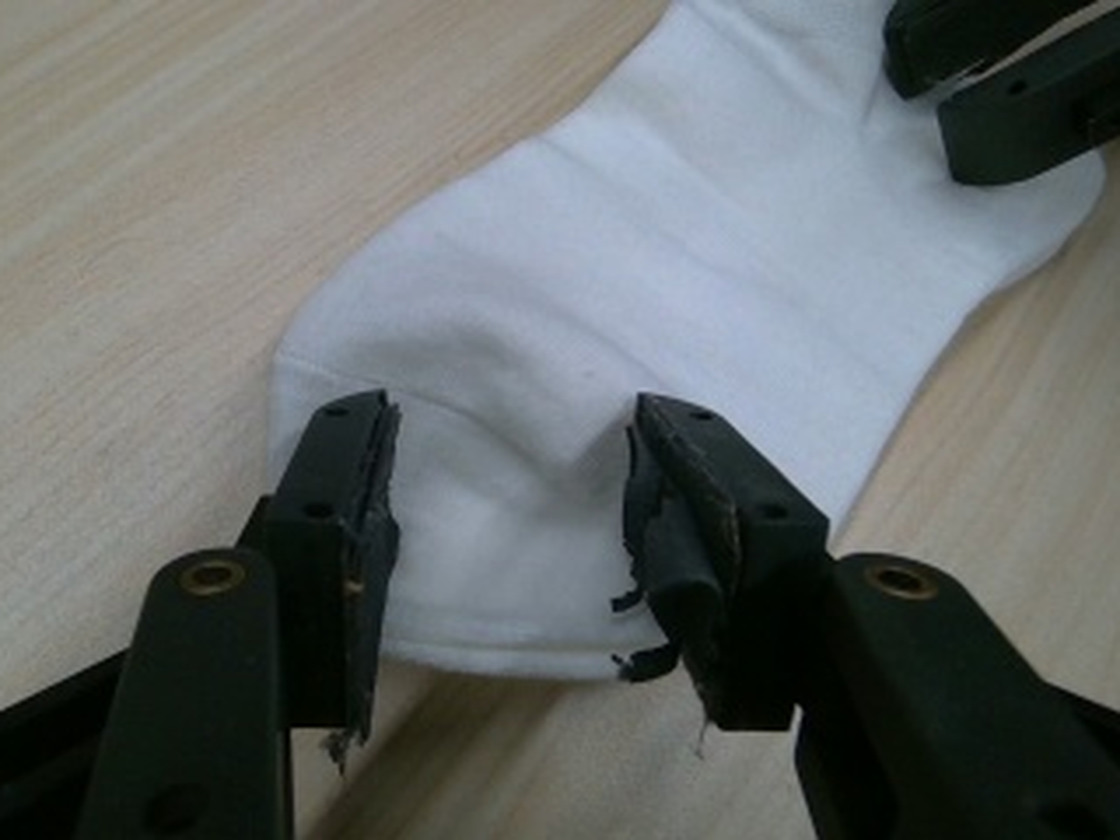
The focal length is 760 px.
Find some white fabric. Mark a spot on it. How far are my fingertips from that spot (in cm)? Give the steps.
Where the fingertips would meet: at (513, 470), depth ≈ 11.4 cm
White fabric: at (722, 250), depth ≈ 13.9 cm
Ahead = object depth - fingertip depth = 13.9 - 11.4 = 2.5 cm
Right of the fingertips ≈ 4.1 cm
Down from the fingertips ≈ -3.9 cm
Total distance = √(ahead² + right² + down²) = √(2.5² + 4.1² + (-3.9)²) = 6.2 cm
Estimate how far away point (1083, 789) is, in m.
0.05
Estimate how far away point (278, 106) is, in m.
0.15
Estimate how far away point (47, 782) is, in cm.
6.1
